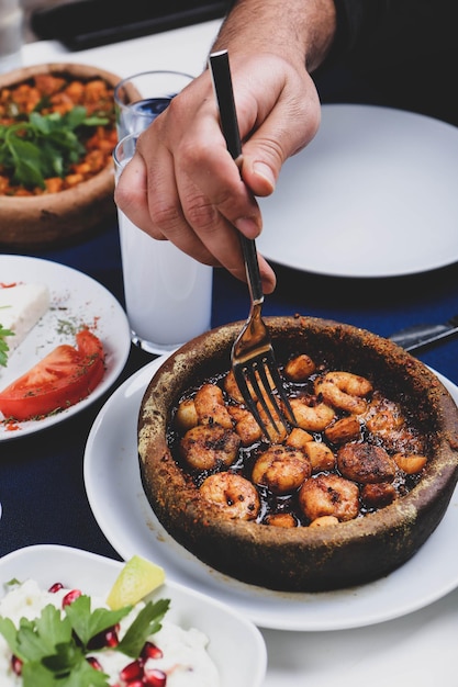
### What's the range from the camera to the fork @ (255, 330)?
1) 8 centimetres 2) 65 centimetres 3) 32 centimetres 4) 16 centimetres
2) 65 centimetres

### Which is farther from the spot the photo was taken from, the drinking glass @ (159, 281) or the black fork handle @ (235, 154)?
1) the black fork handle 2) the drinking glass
2) the drinking glass

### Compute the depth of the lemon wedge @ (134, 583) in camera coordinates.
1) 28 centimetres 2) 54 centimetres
2) 54 centimetres

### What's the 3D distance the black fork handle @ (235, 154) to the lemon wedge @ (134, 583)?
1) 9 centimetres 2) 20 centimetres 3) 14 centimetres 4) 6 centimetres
2) 20 centimetres

